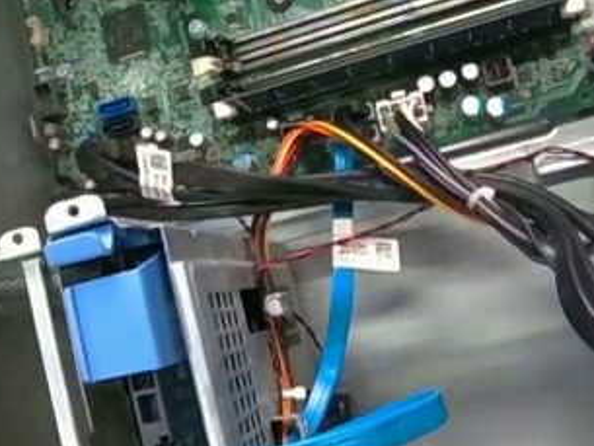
quick check: pixel <275, 219> or pixel <497, 223> closer to cam?
Pixel <497, 223>.
How far away from the viewer does pixel <520, 437> sit?
Roughly 0.326 m.
So how far away from us is pixel <489, 404> in this picture?
Roughly 0.330 m.
Report the point-to-point distance between pixel <102, 18> and pixel <275, 219>.
Roughly 0.133 m.
Kindly provide the distance between pixel <489, 404> and pixel <497, 223>.
Roughly 0.107 m.
